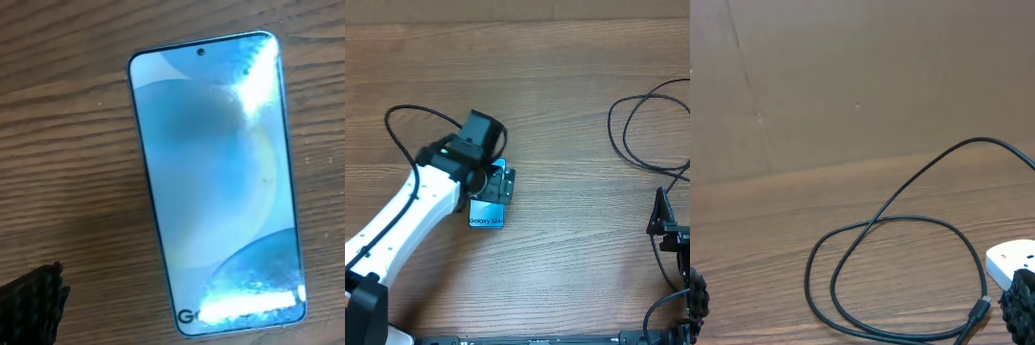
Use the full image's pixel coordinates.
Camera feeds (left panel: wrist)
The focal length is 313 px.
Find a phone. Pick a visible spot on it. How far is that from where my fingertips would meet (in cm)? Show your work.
Where the fingertips would meet: pixel (209, 283), depth ≈ 9.5 cm
Phone: pixel (214, 182), depth ≈ 16.4 cm
Ahead = object depth − fingertip depth = 16.4 − 9.5 = 6.9 cm
Right of the fingertips ≈ 0.2 cm
Down from the fingertips ≈ -2.9 cm
Distance = √(ahead² + right² + down²) = √(6.9² + 0.2² + (-2.9)²) = 7.5 cm
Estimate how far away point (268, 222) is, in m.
0.166
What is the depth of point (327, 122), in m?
0.165
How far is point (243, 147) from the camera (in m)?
0.160
